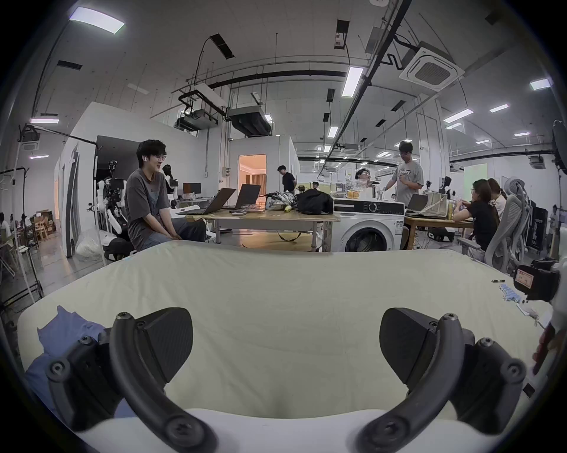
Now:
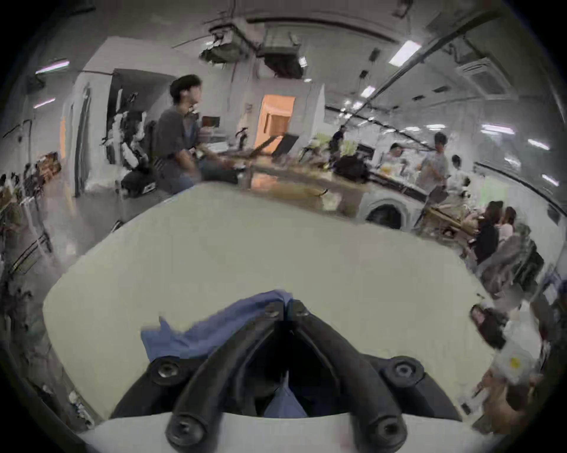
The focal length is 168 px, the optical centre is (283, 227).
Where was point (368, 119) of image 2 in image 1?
[342, 159]
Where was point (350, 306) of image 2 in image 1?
[290, 352]
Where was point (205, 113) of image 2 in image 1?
[185, 180]
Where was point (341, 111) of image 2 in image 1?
[315, 159]
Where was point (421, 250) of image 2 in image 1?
[410, 262]
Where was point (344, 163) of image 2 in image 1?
[304, 199]
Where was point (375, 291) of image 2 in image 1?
[337, 327]
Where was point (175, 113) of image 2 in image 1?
[139, 177]
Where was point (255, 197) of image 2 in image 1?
[213, 248]
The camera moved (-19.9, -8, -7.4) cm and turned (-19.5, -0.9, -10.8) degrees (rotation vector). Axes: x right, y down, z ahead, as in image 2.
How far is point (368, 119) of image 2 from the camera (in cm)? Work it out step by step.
Same point in image 1: (342, 159)
Lens distortion: too large to triangulate
Depth ≈ 594.9 cm
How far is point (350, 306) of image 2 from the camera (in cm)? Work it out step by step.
Same point in image 1: (290, 352)
Lens distortion: too large to triangulate
Depth ≈ 40.2 cm
